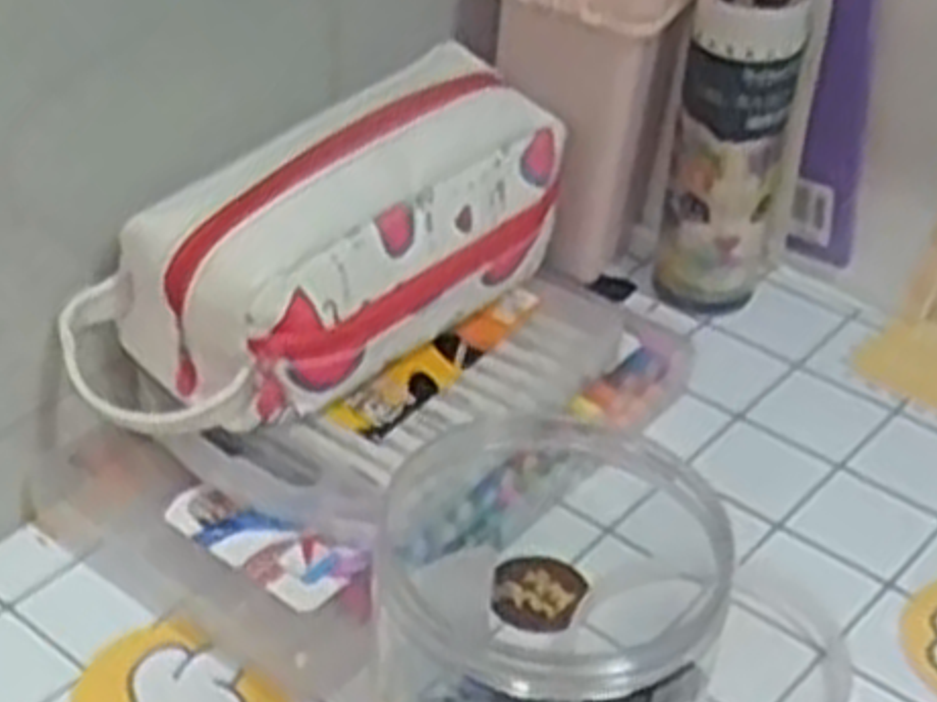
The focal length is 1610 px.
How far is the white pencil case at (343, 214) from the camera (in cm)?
64.2
